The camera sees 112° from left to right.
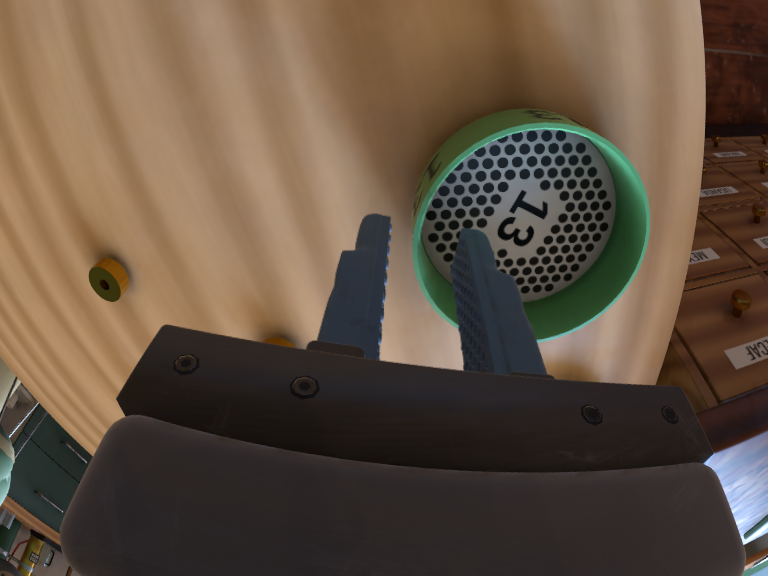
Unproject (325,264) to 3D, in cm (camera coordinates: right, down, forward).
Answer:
(-3.2, -1.3, 21.3)

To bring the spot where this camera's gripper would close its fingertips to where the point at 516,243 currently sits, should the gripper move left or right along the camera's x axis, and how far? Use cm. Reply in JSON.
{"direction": "right", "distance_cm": 5.2}

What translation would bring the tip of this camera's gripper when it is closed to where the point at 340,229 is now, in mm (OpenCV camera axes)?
(-37, -13, 49)

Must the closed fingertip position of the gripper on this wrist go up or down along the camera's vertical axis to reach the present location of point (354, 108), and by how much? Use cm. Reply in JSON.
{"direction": "up", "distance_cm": 6.3}

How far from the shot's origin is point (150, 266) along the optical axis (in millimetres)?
221

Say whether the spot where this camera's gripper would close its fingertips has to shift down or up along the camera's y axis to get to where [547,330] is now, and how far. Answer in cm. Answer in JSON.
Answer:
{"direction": "down", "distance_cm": 3.9}

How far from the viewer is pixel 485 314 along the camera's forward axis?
10.4 cm

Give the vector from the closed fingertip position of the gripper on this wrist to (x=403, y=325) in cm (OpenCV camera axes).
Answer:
(-0.3, 4.0, 8.5)

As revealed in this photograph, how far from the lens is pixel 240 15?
13.8cm

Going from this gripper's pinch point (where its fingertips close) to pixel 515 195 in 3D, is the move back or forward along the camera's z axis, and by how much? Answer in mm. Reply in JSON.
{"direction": "forward", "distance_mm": 24}

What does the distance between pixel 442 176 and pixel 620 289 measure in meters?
0.106

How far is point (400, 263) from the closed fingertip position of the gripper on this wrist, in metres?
0.060

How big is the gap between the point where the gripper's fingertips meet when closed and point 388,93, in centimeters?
7.0

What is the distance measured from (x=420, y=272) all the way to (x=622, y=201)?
0.107 meters

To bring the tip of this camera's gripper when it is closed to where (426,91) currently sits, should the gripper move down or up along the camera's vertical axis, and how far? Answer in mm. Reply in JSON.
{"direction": "up", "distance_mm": 69}

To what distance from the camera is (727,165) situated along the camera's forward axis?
57.3 centimetres

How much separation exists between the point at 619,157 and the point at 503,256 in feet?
0.262

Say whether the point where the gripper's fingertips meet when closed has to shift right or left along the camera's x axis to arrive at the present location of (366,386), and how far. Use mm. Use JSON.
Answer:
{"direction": "left", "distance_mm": 18}

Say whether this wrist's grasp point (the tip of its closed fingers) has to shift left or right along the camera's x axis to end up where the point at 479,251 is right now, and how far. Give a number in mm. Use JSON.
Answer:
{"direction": "right", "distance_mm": 18}

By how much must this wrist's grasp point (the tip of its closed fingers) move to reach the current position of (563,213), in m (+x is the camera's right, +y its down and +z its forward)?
(0.074, -0.020, 0.028)
